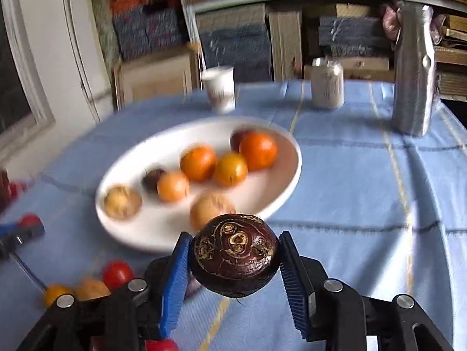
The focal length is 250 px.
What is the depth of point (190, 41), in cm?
128.8
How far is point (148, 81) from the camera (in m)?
1.385
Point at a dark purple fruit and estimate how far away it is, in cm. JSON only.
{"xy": [235, 255], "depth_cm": 10.4}
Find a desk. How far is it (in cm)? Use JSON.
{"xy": [416, 206], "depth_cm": 21.8}
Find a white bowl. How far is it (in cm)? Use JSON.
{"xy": [287, 182], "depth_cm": 24.8}
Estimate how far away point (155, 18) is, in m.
1.299
